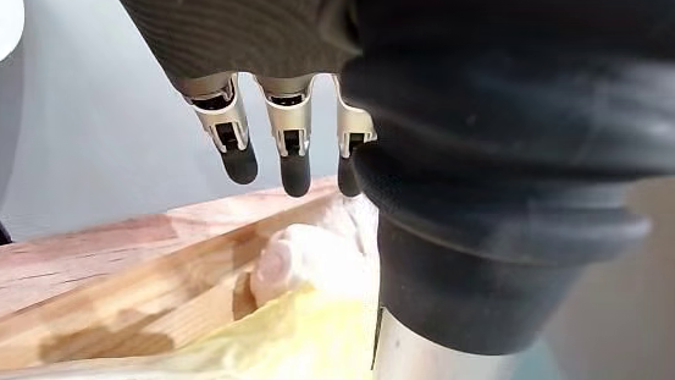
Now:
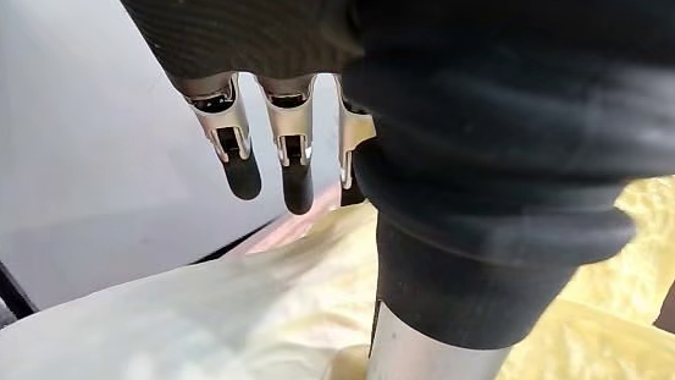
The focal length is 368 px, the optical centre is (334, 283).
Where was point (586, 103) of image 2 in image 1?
on the gripper
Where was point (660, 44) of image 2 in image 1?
on the gripper
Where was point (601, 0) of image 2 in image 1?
on the gripper
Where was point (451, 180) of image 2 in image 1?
on the gripper
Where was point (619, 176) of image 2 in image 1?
on the gripper
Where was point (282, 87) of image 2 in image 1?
on the gripper
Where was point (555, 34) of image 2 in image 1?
on the gripper
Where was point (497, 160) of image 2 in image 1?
on the gripper
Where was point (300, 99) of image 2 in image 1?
on the gripper
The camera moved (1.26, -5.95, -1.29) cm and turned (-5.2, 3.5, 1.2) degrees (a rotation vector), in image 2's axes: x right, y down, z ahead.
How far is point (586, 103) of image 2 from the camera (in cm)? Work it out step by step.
Same point in image 1: it moves with the camera, so can't triangulate
Depth ≈ 4.5 cm
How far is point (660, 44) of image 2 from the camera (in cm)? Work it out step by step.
Same point in image 1: it moves with the camera, so can't triangulate
Depth ≈ 4.1 cm
